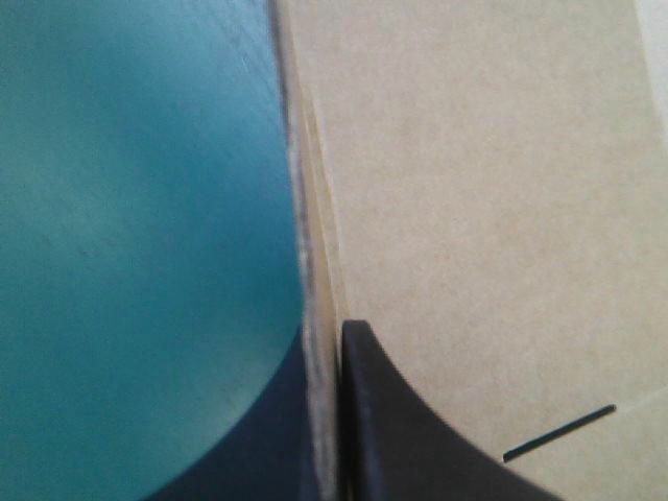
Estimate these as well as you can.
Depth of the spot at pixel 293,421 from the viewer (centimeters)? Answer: 7.7
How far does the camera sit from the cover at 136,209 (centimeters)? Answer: 27.9
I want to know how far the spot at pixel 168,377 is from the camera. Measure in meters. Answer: 0.277
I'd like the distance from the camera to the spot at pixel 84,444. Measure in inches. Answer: 11.1
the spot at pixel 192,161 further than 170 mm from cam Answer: Yep
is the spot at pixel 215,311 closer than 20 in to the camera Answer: Yep
